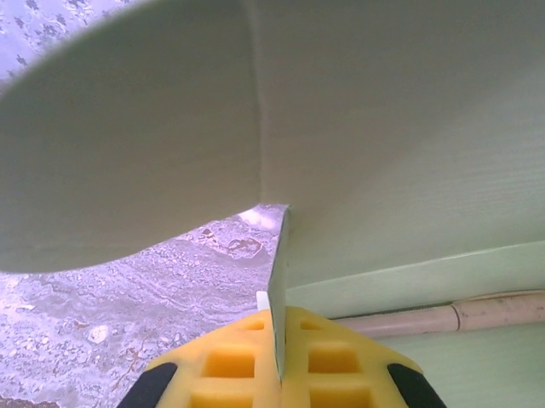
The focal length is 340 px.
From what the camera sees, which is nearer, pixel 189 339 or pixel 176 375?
pixel 176 375

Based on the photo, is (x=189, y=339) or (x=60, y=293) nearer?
(x=189, y=339)

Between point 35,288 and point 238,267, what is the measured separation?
0.419ft

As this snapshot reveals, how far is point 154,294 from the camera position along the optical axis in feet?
0.644

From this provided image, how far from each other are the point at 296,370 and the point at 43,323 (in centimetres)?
19.1

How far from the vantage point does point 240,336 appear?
0.242ft

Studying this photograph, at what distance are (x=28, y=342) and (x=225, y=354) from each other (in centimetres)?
17.3

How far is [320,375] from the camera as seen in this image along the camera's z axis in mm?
59

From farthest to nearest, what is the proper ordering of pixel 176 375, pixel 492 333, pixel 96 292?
1. pixel 96 292
2. pixel 492 333
3. pixel 176 375

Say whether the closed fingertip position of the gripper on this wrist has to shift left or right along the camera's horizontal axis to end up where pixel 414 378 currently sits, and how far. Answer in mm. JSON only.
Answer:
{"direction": "right", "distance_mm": 23}

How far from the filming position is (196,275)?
203 mm

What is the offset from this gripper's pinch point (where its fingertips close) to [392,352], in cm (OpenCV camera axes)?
(2.2, -0.5, -2.6)

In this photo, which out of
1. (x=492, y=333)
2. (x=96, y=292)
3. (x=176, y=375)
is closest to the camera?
(x=176, y=375)

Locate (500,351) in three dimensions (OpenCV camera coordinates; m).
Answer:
(0.110, 0.072, 0.162)

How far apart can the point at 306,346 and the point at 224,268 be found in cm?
14.2

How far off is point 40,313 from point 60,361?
0.124 ft

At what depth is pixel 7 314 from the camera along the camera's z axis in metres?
0.194

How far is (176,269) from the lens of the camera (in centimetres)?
20.8

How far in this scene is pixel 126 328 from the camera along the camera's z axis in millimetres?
182

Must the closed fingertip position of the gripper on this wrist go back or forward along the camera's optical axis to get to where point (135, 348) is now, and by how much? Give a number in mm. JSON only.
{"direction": "forward", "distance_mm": 81}

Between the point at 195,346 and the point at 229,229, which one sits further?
the point at 229,229

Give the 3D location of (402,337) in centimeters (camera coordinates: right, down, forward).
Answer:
(6.5, 7.0, 17.3)

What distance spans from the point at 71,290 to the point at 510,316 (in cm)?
24.6

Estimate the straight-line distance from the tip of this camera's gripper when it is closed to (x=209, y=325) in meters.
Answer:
0.099

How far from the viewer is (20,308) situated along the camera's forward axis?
7.71 inches

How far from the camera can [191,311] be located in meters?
0.187

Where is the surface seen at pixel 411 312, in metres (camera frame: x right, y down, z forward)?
(0.071, 0.057, 0.175)
